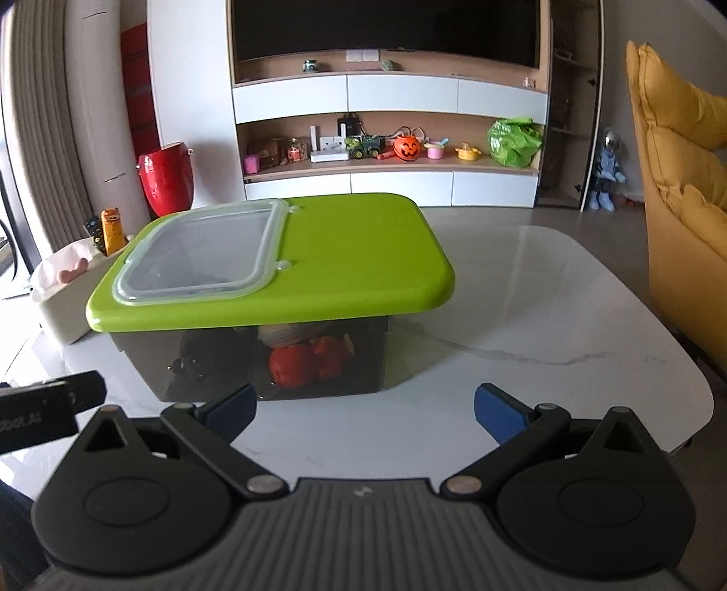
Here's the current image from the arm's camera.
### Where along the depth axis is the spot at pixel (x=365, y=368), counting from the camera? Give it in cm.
33.1 centimeters

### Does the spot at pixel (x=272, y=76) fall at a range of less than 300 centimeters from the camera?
Yes

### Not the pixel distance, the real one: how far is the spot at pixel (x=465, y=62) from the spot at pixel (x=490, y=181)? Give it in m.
0.716 meters

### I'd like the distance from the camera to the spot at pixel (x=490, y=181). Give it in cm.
174.5 centimeters

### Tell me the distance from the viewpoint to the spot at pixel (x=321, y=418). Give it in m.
0.343 meters

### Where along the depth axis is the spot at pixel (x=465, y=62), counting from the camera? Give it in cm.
144.3 centimeters

